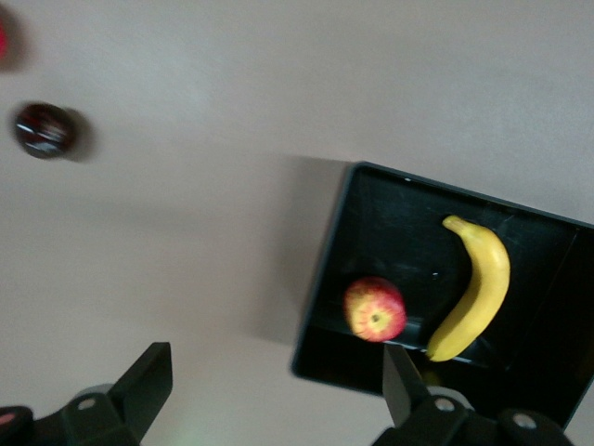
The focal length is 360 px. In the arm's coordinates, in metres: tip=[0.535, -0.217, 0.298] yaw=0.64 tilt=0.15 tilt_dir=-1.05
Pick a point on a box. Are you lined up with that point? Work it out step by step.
Box: at (394, 218)
Going straight down, the gripper lands at: (295, 222)
Error right in the picture ≈ 0.122 m
Error up in the picture ≈ 0.004 m
Picture right, in the arm's axes = (cos(yaw), sin(yaw)) = (cos(0.64), sin(0.64)) = (0.802, 0.597)
Picture up, in the arm's axes = (-sin(yaw), cos(yaw)) = (-0.597, 0.802)
Move = error right × picture right + error up × picture up = 0.122 × (0.802, 0.597) + 0.004 × (-0.597, 0.802) = (0.095, 0.076) m
New position = tip + move = (0.535, -0.217) + (0.095, 0.076) = (0.630, -0.141) m
Distance to move = √(0.095² + 0.076²) = 0.122 m
Lined up (within 0.02 m)? 0.122 ≥ 0.02, so no
